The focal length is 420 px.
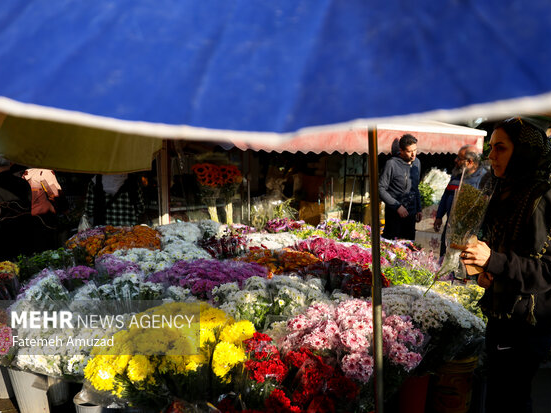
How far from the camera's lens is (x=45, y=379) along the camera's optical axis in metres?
2.96

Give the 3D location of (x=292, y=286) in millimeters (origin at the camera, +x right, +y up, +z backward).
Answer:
(105, -489, -2551)

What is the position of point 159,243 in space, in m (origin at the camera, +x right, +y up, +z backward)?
(-1.15, -0.37, -4.18)

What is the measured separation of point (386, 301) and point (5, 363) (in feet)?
8.00

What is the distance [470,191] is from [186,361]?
1498 mm

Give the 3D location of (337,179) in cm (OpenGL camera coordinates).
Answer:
(147, 64, -987)

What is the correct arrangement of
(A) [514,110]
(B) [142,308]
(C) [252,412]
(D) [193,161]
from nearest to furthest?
(A) [514,110], (C) [252,412], (B) [142,308], (D) [193,161]

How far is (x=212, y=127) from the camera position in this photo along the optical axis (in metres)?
0.50

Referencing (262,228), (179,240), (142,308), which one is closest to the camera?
(142,308)

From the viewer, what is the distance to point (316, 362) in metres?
1.84

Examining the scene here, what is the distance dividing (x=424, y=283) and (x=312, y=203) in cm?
626

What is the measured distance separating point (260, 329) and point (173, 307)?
20.4 inches

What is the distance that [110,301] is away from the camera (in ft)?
8.14

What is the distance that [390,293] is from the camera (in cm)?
254

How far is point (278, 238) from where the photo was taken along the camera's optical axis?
4.62m

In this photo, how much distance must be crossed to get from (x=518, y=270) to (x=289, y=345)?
1.09 m

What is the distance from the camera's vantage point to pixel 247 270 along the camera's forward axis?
9.46 feet

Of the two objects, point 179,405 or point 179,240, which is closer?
point 179,405

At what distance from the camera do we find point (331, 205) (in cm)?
958

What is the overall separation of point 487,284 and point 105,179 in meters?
4.66

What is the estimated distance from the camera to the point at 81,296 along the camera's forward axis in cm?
253

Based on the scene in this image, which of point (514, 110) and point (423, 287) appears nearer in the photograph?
point (514, 110)

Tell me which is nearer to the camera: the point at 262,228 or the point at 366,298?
the point at 366,298
